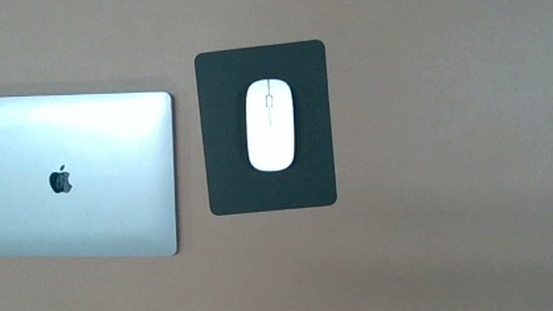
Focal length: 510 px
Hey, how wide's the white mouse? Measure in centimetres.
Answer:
~5.7 cm
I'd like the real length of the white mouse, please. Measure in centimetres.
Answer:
~11.3 cm
